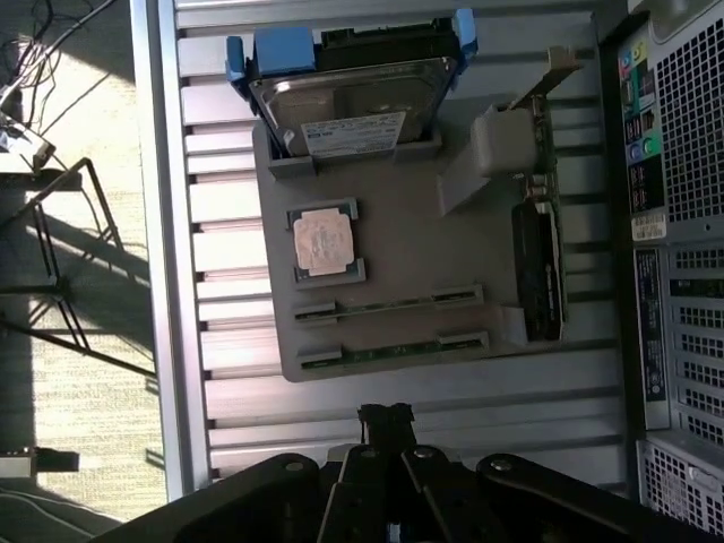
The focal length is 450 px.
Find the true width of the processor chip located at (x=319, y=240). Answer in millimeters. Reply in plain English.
In reality, the processor chip located at (x=319, y=240) is 45 mm wide.
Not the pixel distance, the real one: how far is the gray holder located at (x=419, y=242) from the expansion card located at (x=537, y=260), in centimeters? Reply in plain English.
The Euclidean distance from the gray holder located at (x=419, y=242) to the expansion card located at (x=537, y=260) measures 9.5 cm.
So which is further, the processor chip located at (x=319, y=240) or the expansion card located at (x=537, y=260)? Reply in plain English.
Between the expansion card located at (x=537, y=260) and the processor chip located at (x=319, y=240), the one that lies farther from the camera is the processor chip.
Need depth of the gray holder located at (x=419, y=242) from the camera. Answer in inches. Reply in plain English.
Relative to the camera, the gray holder located at (x=419, y=242) sits at a depth of 13.9 in.
